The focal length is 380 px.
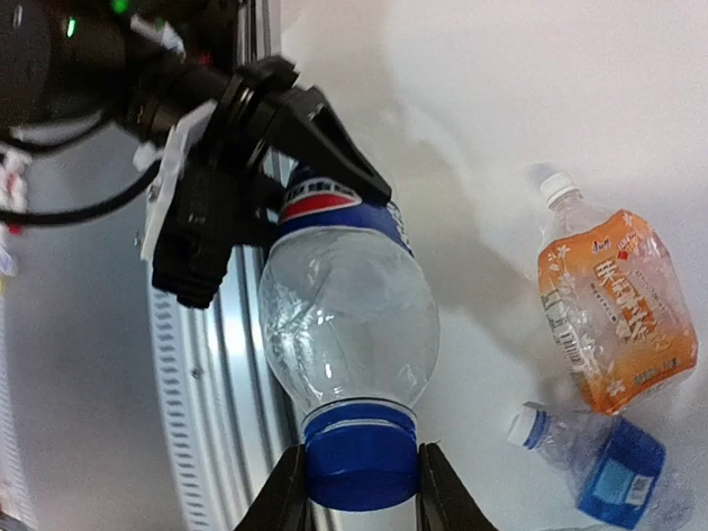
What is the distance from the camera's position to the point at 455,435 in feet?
0.96

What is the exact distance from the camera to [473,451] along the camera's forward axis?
0.942 ft

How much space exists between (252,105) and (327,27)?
30.2 centimetres

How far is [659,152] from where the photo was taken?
29.8 cm

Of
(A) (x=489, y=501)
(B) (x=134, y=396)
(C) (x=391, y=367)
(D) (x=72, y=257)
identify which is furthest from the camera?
(D) (x=72, y=257)

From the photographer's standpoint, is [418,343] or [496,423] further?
[496,423]

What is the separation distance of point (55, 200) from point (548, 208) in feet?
1.98

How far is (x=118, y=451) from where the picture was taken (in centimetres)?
34.3

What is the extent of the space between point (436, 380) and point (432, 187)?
16.8 cm

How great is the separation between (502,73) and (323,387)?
36.8cm

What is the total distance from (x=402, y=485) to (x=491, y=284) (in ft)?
0.83

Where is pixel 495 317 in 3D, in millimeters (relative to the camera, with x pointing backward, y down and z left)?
(-304, 44, -118)

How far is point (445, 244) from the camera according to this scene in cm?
32.2

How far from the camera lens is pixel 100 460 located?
0.35 metres

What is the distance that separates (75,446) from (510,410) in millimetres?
495

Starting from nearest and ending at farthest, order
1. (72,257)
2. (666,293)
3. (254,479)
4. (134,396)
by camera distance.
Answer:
(666,293), (254,479), (134,396), (72,257)

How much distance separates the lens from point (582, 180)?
0.31m

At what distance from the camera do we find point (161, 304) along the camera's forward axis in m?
0.36

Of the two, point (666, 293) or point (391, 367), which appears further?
point (666, 293)

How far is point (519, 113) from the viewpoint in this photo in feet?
1.08

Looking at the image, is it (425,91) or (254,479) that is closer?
(254,479)

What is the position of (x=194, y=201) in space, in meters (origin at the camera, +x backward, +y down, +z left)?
(-0.119, -0.021, 0.053)

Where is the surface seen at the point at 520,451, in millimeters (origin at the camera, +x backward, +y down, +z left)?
(-280, 159, -142)
